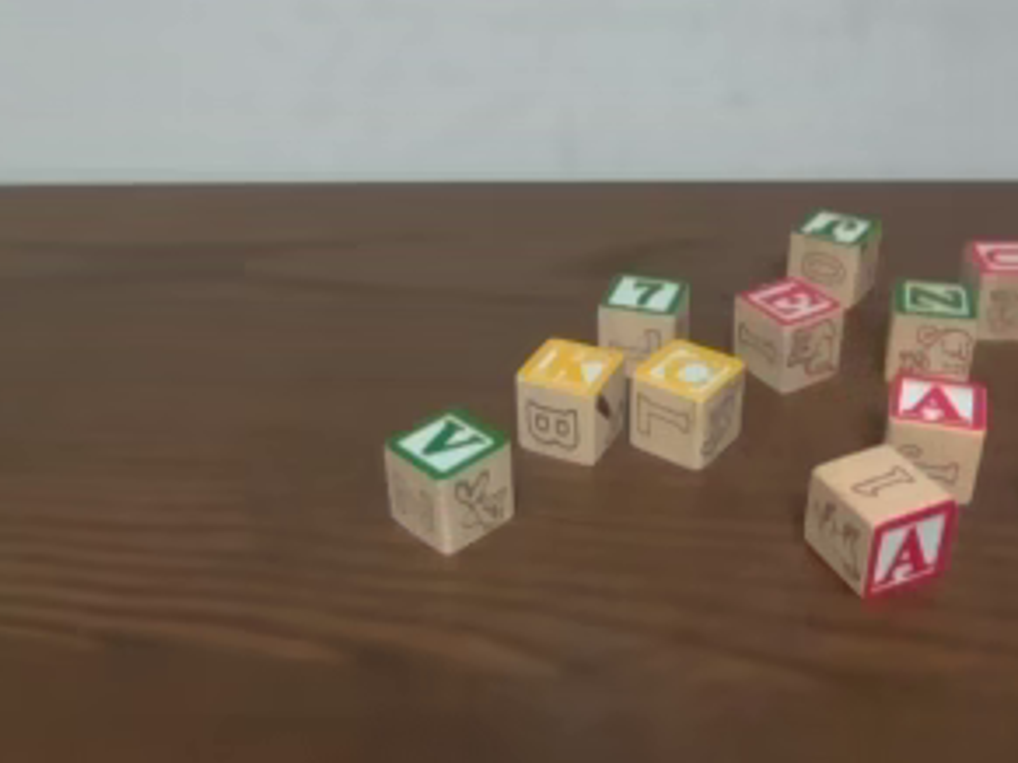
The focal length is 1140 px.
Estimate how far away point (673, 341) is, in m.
0.428
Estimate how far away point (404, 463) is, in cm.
35.9
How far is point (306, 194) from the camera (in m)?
0.627
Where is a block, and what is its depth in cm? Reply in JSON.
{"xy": [883, 512], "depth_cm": 32.3}
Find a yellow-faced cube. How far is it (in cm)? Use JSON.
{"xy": [690, 379], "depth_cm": 38.7}
